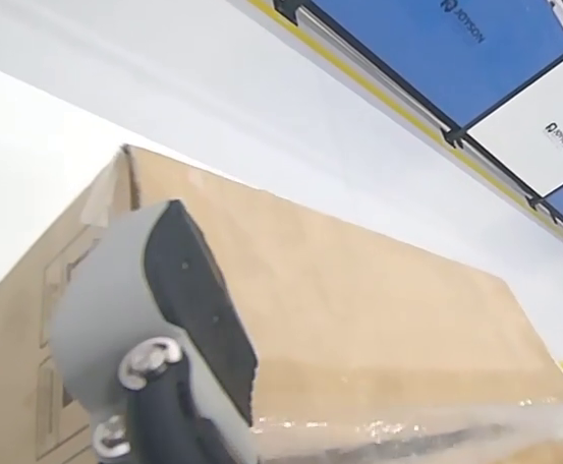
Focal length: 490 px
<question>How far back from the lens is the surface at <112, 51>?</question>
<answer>1523 millimeters</answer>
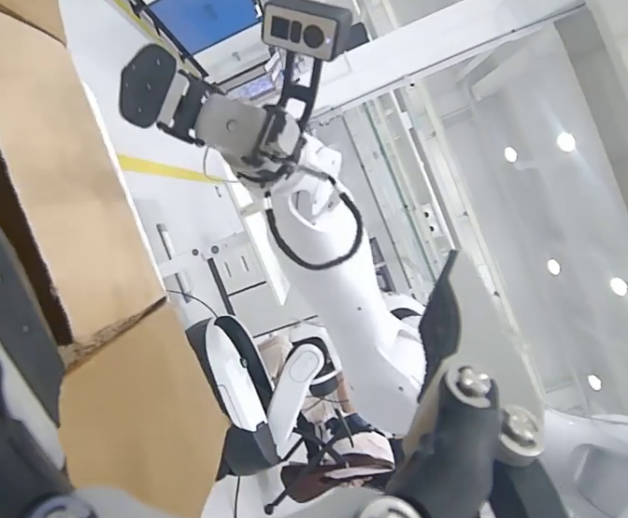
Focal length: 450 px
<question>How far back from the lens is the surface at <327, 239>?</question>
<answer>446 millimeters</answer>
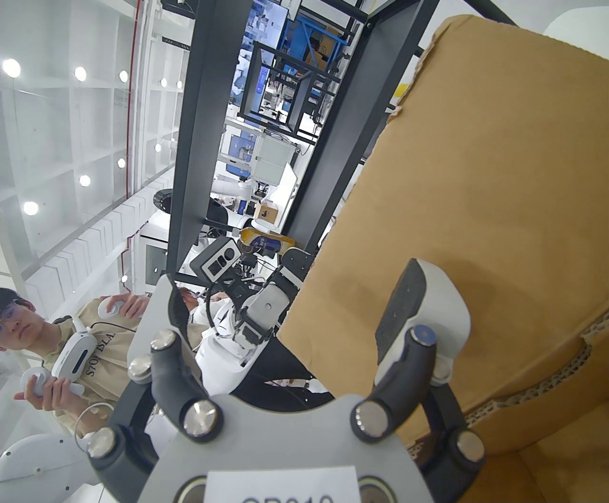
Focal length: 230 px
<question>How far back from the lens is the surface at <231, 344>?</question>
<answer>416 millimeters</answer>
